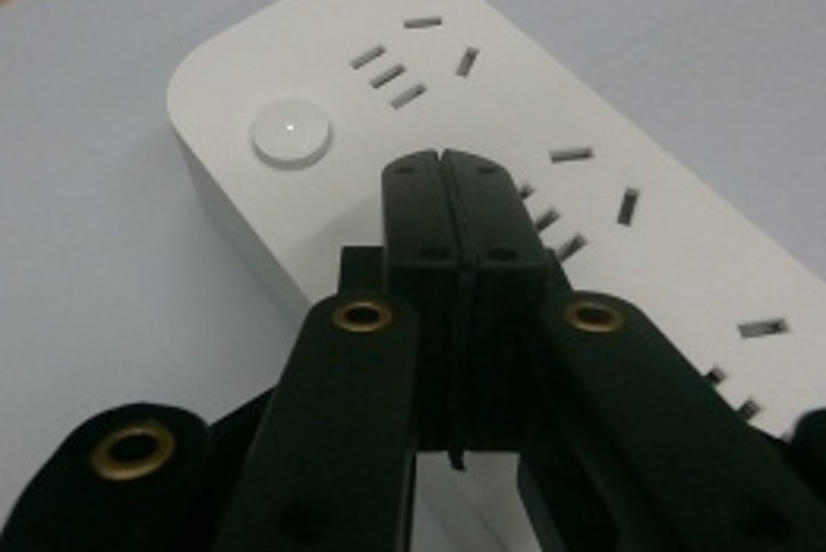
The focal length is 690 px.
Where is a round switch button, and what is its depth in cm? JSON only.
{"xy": [291, 134], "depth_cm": 12.6}
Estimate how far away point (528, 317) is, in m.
0.08
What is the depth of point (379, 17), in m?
0.14
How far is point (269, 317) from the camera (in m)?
0.14
